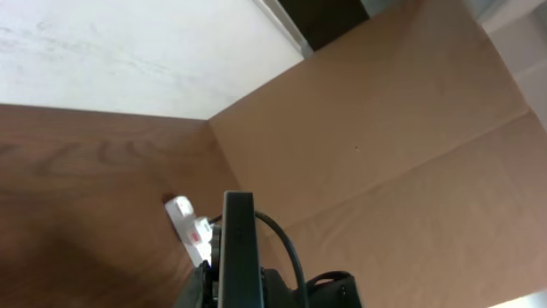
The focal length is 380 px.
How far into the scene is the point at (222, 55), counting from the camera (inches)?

30.3

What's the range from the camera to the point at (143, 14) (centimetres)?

49.2

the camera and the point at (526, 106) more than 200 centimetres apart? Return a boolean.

False

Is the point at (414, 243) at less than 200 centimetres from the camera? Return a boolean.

True

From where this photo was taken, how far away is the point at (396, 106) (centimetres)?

103.2

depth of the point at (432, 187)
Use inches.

40.1

